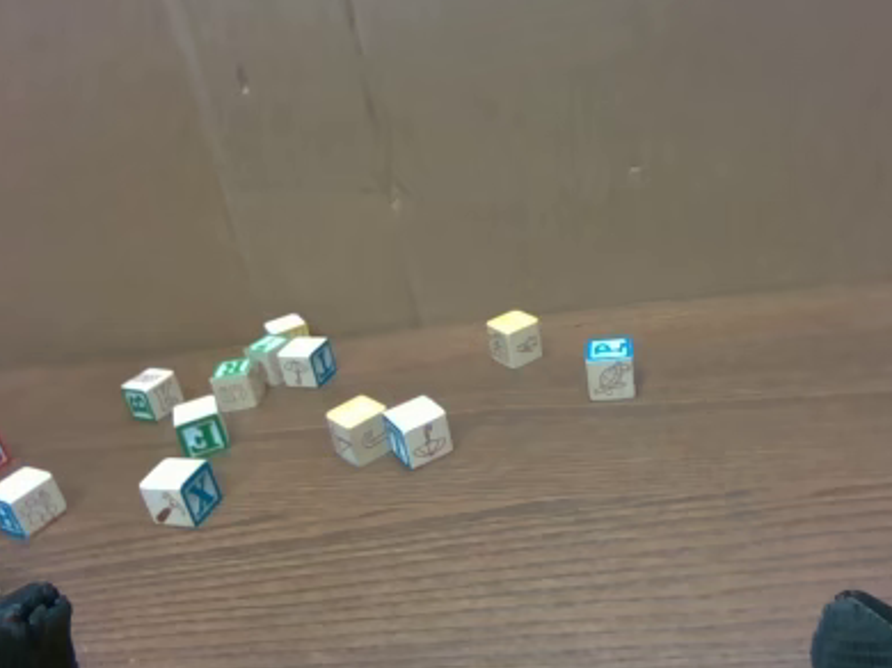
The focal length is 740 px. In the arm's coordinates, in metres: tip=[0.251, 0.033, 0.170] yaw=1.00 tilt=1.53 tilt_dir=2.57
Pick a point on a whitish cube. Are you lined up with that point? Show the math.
Whitish cube: pixel (181, 492)
Spot straight below the gripper: below the picture
Gap right in the picture ~ -0.195 m
Gap up in the picture ~ 0.280 m
Picture right, in the arm's axes = (cos(yaw), sin(yaw)) = (cos(1.00), sin(1.00)) = (0.540, 0.841)
Picture up, in the arm's axes = (-sin(yaw), cos(yaw)) = (-0.841, 0.540)
Move = gap right * picture right + gap up * picture up = -0.195 * (0.540, 0.841) + 0.280 * (-0.841, 0.540) = (-0.341, -0.013) m
Target = tip + move = (0.251, 0.033) + (-0.341, -0.013) = (-0.090, 0.020) m
Length of the move = sqrt((-0.341)**2 + (-0.013)**2) = 0.341 m
Lined up (within 0.02 m)? 0.341 >= 0.02, so no
